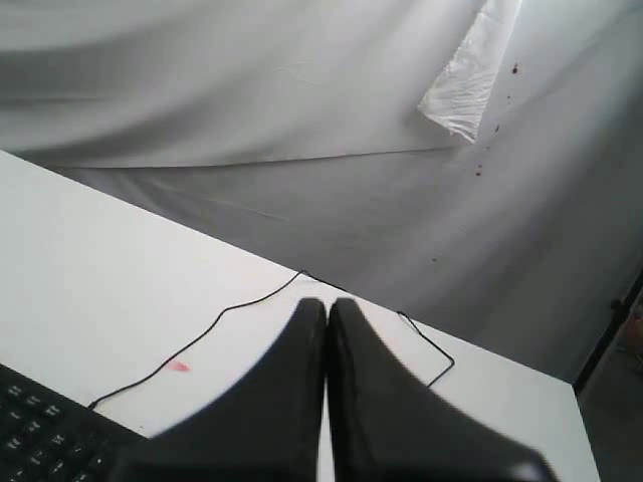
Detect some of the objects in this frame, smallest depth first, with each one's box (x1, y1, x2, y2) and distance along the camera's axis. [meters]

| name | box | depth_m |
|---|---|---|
| black keyboard | [0, 365, 143, 482] | 0.388 |
| gray fabric curtain | [0, 0, 643, 381] | 1.240 |

